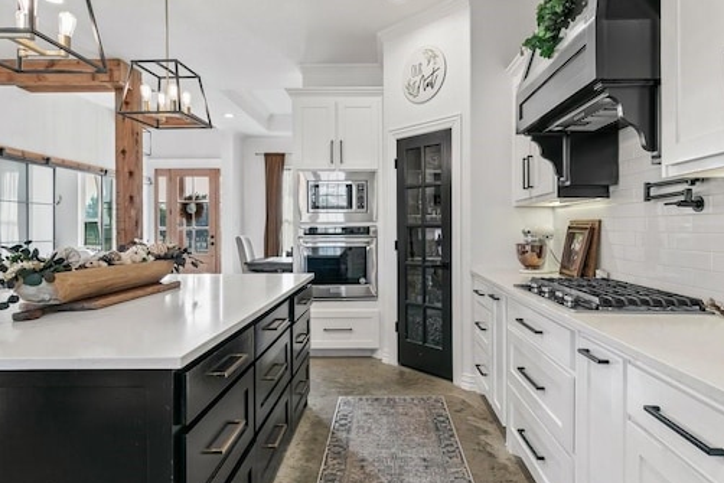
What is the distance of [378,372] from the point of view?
3945 millimetres

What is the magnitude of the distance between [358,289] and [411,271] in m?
0.61

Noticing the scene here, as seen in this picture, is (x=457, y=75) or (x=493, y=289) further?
(x=457, y=75)

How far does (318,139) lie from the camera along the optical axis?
443cm

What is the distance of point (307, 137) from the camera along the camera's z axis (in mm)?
4435

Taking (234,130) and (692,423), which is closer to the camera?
(692,423)

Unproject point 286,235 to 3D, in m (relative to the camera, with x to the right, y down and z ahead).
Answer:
(-1.43, -0.11, 9.10)

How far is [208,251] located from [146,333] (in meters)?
8.17

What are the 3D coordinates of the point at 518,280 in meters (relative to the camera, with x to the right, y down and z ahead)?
(0.92, 0.23, 2.75)

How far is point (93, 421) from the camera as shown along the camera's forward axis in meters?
1.17

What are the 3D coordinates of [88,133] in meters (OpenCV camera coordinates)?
(-4.34, -1.73, 7.70)

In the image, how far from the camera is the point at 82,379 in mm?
1165

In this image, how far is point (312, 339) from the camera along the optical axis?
4420 mm

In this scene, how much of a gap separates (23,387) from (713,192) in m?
2.21

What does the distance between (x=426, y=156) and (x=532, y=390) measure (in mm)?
2278

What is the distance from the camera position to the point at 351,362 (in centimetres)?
426

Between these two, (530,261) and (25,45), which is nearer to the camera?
(25,45)

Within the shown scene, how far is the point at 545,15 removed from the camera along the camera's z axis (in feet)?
6.60

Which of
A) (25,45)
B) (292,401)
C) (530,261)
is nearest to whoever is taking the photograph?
(25,45)

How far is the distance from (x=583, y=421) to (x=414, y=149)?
109 inches

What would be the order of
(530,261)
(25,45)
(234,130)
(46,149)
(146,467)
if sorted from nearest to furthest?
(146,467) → (25,45) → (530,261) → (46,149) → (234,130)

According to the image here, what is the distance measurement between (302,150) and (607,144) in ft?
9.06

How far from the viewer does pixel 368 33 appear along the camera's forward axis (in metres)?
4.27
